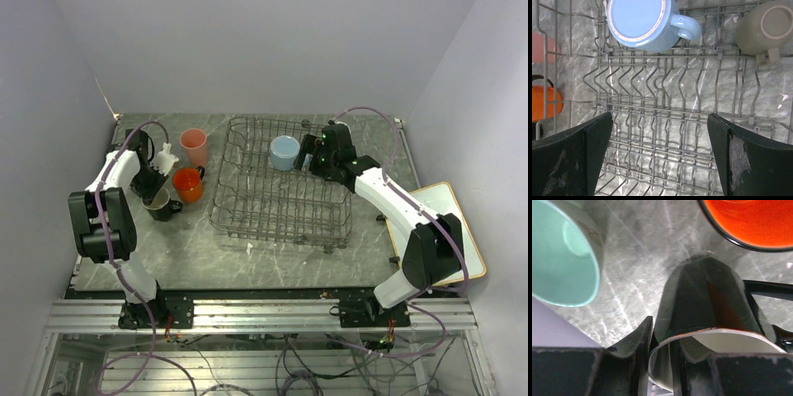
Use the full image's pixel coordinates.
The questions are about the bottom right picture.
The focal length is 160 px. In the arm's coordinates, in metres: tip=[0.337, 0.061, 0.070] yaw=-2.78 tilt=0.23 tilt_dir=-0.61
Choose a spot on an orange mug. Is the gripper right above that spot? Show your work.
Orange mug: at (752, 220)
Where the gripper would land: (663, 319)
Gap right in the image ≈ 0.053 m
Gap up in the image ≈ 0.086 m
Image right, in the arm's axes = (cos(yaw), sin(yaw)) = (cos(-2.78), sin(-2.78)) = (-0.935, -0.354)
Image up, in the arm's axes = (-sin(yaw), cos(yaw)) = (0.354, -0.935)
Move = gap right * image right + gap up * image up = 0.053 * (-0.935, -0.354) + 0.086 * (0.354, -0.935) = (-0.019, -0.099) m
New position = tip + move = (0.337, 0.061) + (-0.019, -0.099) = (0.318, -0.038) m
Length of the move = sqrt((-0.019)^2 + (-0.099)^2) = 0.101 m
Lined up (within 0.02 m)? 0.101 >= 0.02, so no
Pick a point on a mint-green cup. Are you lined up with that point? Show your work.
Mint-green cup: at (560, 257)
Where the gripper would land: (663, 319)
Gap right in the image ≈ -0.117 m
Gap up in the image ≈ 0.039 m
Image right, in the arm's axes = (cos(yaw), sin(yaw)) = (cos(-2.78), sin(-2.78)) = (-0.935, -0.354)
Image up, in the arm's axes = (-sin(yaw), cos(yaw)) = (0.354, -0.935)
Move = gap right * image right + gap up * image up = -0.117 * (-0.935, -0.354) + 0.039 * (0.354, -0.935) = (0.123, 0.005) m
New position = tip + move = (0.337, 0.061) + (0.123, 0.005) = (0.460, 0.066) m
Length of the move = sqrt(0.123^2 + 0.005^2) = 0.123 m
Lined up (within 0.02 m)? 0.123 >= 0.02, so no
